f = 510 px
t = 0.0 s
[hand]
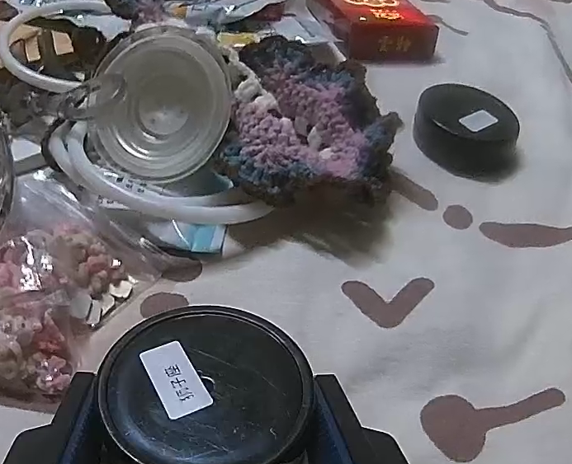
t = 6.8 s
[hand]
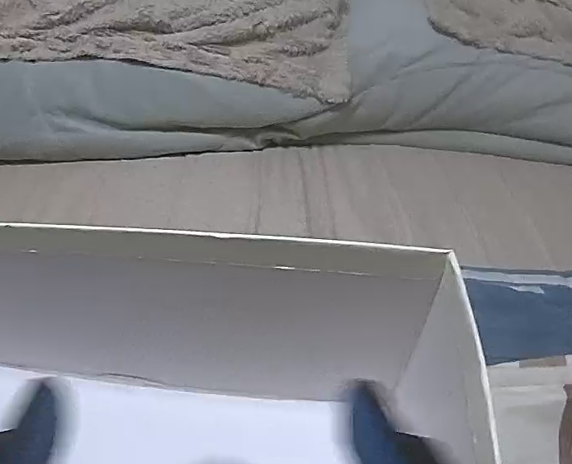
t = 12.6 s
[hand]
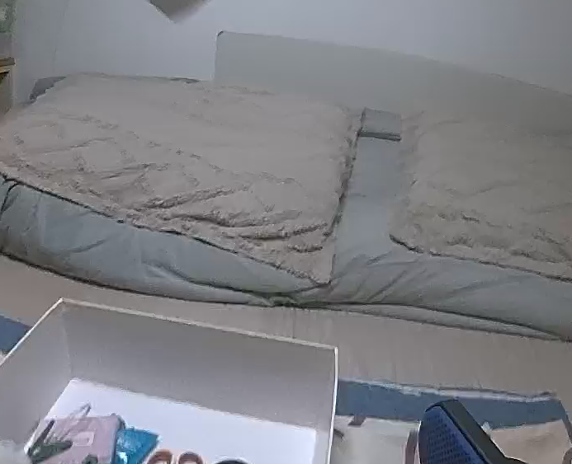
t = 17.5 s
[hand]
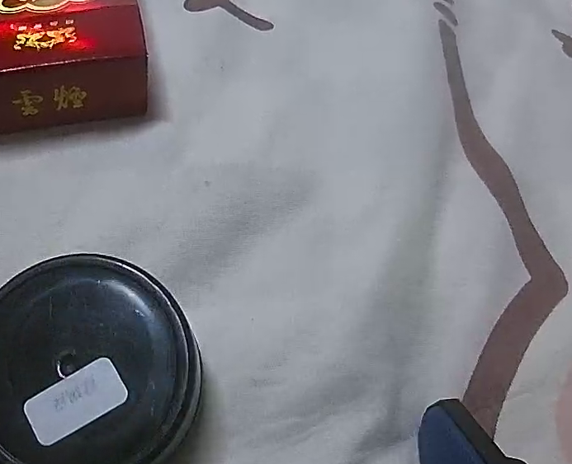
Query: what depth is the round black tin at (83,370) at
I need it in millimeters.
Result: 83
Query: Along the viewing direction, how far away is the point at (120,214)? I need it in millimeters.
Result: 119
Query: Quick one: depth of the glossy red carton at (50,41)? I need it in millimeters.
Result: 121
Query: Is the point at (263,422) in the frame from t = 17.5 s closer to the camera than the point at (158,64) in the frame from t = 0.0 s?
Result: yep
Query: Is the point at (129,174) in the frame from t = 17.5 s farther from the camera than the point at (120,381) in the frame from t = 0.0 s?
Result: yep
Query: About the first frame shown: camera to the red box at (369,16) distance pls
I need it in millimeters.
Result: 265
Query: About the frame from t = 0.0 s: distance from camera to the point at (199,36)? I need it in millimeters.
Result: 168
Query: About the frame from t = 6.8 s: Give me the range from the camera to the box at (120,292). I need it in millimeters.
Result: 211
